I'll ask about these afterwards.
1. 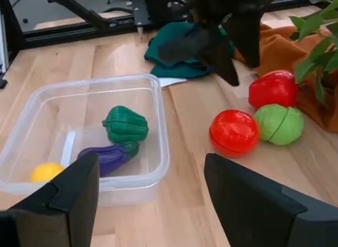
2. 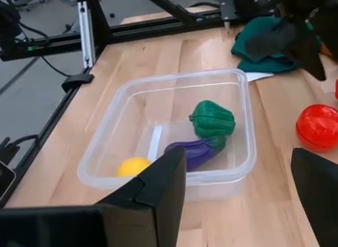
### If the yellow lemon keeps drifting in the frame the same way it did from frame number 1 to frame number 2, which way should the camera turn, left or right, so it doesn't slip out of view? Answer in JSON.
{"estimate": "right"}

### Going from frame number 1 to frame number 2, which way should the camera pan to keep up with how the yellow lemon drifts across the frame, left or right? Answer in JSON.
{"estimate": "right"}

